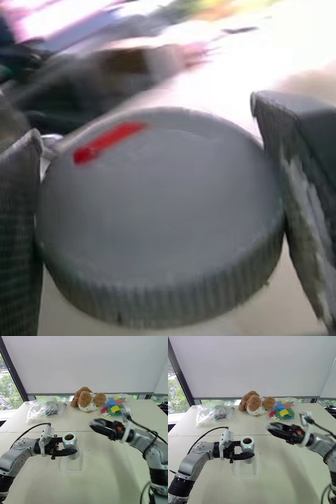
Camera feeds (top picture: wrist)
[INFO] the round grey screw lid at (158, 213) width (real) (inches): 1.7
